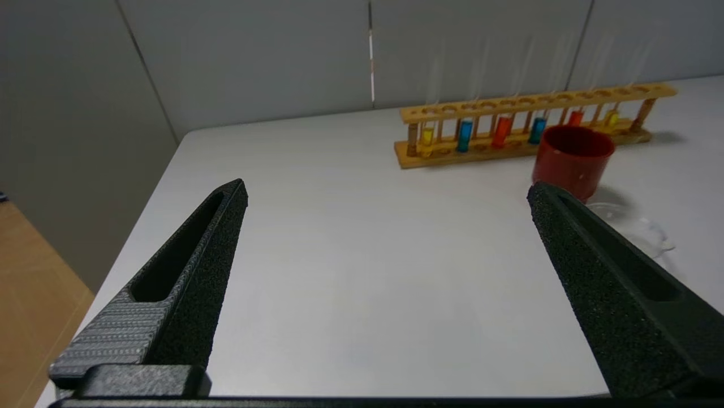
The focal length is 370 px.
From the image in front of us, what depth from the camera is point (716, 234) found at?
0.423 metres

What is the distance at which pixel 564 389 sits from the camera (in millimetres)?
307

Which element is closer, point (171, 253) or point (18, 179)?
point (171, 253)

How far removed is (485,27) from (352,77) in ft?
0.853

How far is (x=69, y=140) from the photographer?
2.395 feet

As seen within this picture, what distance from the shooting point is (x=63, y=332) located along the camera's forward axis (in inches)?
53.55

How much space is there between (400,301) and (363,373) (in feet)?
0.280

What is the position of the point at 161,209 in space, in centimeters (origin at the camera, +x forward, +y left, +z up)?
(53.1, 28.8, -1.3)

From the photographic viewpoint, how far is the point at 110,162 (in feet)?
2.531

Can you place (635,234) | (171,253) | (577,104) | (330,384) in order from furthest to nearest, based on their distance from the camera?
(577,104) > (635,234) > (330,384) > (171,253)

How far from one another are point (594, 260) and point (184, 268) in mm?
100

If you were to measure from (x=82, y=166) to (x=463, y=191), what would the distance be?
78.3cm

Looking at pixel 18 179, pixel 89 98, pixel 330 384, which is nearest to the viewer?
pixel 330 384

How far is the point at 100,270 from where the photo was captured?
3.261ft

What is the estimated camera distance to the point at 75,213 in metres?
0.852

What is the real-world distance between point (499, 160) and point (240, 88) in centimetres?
49.1

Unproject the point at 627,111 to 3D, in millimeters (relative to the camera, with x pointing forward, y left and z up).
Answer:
(646, -481, 161)

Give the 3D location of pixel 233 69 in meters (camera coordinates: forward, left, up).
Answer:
(0.675, 0.231, 0.243)

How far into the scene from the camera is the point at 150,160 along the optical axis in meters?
0.777

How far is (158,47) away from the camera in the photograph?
0.634 meters

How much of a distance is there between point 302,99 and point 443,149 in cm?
31.2

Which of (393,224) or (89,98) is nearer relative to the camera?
(393,224)

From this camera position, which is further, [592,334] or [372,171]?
[372,171]
